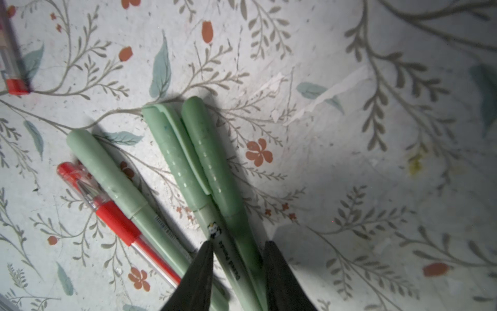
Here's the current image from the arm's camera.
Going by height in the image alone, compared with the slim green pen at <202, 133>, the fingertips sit lower.
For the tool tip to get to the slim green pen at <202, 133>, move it 0.019 m to the left, 0.058 m up and 0.016 m forward.
